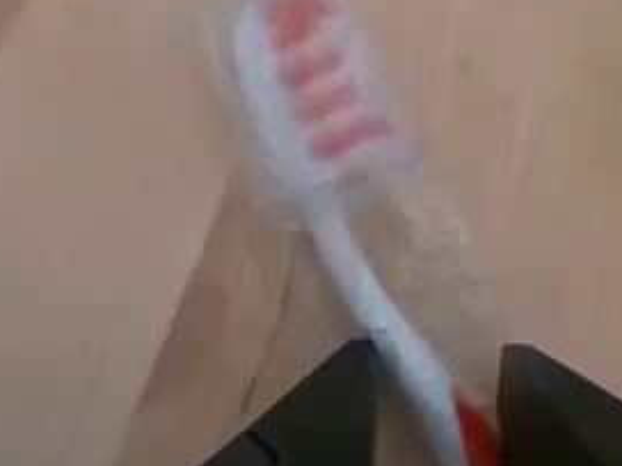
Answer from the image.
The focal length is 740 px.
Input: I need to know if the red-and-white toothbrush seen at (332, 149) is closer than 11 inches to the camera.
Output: yes
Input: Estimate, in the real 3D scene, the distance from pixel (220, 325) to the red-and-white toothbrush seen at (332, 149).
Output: 1.2 inches
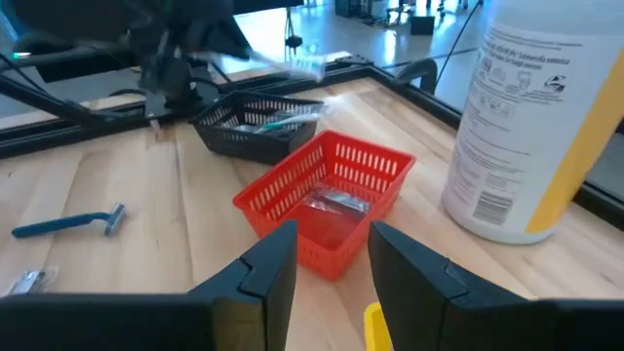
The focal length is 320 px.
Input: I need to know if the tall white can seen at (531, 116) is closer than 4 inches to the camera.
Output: no
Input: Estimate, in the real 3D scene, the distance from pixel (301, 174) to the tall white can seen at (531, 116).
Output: 8.4 inches
